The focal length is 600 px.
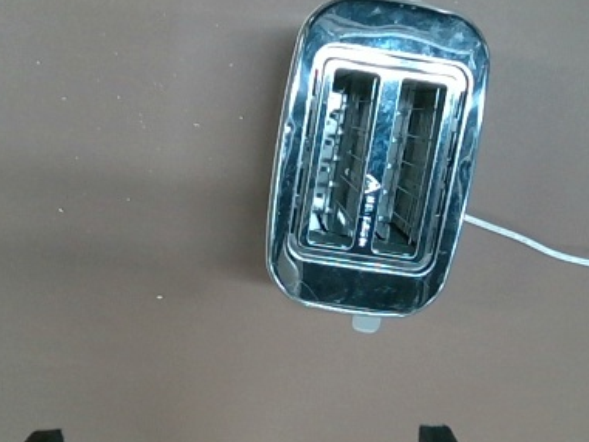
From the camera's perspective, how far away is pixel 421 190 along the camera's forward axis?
476mm

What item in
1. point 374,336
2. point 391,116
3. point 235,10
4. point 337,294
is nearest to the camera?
point 391,116

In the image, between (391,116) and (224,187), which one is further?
(224,187)

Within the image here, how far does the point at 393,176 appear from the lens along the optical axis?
50.2 centimetres

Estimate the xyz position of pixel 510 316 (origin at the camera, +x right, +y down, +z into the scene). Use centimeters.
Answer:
(24.2, 10.7, 67.4)

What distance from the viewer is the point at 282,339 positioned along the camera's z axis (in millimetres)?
672

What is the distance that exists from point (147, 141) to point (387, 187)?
0.919 ft

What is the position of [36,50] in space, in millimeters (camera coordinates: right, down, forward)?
(-265, -175, 605)

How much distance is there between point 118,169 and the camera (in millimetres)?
631

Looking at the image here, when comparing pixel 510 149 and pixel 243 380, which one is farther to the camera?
pixel 243 380

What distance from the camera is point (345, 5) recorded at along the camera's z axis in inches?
17.20

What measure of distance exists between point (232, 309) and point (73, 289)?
0.18 meters

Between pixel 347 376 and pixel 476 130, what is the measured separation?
34.3 centimetres

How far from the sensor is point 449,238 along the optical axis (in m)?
0.47

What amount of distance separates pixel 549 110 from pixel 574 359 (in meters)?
0.28

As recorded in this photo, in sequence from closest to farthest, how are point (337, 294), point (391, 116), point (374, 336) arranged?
point (391, 116), point (337, 294), point (374, 336)

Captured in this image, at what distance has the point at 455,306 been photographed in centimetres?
67.0

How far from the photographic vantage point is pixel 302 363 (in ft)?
2.23

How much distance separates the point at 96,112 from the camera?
61.9cm

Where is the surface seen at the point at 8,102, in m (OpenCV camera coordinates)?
(-0.298, -0.123, 0.614)

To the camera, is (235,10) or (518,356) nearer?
(235,10)

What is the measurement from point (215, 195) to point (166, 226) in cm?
6.4

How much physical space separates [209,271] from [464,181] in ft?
1.00
